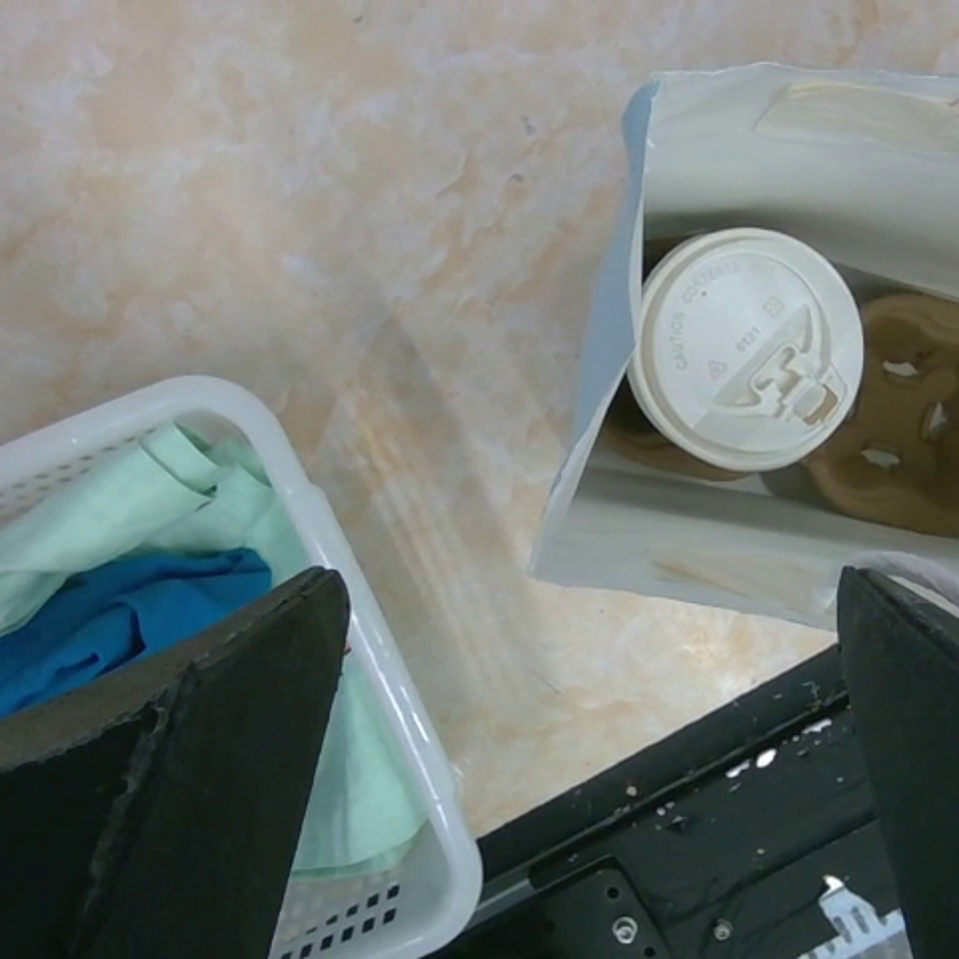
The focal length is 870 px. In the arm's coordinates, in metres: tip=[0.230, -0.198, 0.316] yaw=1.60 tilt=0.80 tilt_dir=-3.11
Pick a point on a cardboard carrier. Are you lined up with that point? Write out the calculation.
Cardboard carrier: pixel (928, 410)
Where the gripper would land if lowered vertically: (590, 546)
Error right in the image: about 0.171 m
Error up in the image: about 0.036 m
Image right, in the arm's axes = (cos(yaw), sin(yaw)) = (cos(1.60), sin(1.60)) = (-0.029, 1.000)
Image up, in the arm's axes = (-sin(yaw), cos(yaw)) = (-1.000, -0.029)
Move = error right * image right + error up * image up = 0.171 * (-0.029, 1.000) + 0.036 * (-1.000, -0.029) = (-0.041, 0.170) m
New position = tip + move = (0.230, -0.198) + (-0.041, 0.170) = (0.189, -0.028) m
Length of the move = sqrt((-0.041)^2 + 0.170^2) = 0.175 m
Lined up (within 0.02 m)? 0.175 >= 0.02, so no
